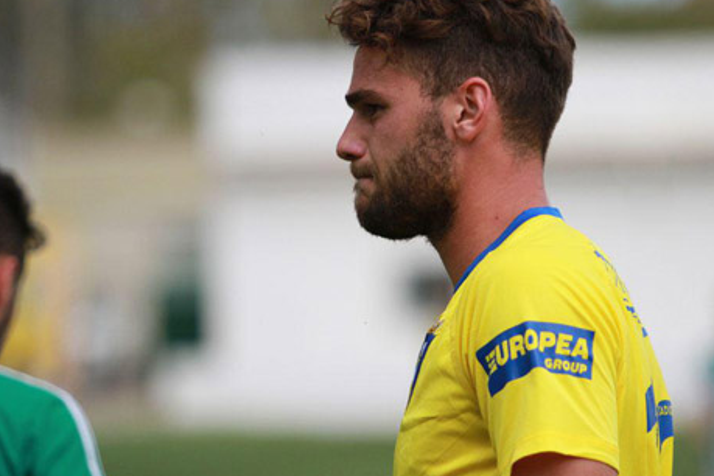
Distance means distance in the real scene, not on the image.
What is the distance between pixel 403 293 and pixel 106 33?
1383 inches

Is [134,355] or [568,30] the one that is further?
[134,355]

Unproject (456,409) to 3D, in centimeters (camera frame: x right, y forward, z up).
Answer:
(18, 270, -31)

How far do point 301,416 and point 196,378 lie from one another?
266 cm

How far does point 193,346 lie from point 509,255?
3770cm

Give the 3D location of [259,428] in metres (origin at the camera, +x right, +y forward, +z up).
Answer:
(-1.73, 26.40, -3.37)

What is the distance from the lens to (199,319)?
132 ft

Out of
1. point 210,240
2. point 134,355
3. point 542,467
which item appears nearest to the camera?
point 542,467

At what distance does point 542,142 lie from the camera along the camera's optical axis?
295 cm

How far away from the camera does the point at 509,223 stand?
2.89 metres

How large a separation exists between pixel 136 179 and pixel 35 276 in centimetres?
1188

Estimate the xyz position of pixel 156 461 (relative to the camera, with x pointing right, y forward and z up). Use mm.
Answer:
(-2744, 20478, -3055)

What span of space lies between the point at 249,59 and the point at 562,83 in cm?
2903

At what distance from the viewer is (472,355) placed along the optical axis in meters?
2.62

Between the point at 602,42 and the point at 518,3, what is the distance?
29620 mm

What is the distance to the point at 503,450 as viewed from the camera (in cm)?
253

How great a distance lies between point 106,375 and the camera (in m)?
40.4

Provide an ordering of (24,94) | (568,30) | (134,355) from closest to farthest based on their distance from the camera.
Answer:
(568,30) < (134,355) < (24,94)

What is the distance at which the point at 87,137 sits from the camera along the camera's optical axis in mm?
51631

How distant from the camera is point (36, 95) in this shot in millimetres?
58162

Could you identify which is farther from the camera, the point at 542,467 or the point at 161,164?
the point at 161,164

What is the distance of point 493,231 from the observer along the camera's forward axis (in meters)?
2.90

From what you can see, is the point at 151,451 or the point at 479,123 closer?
the point at 479,123
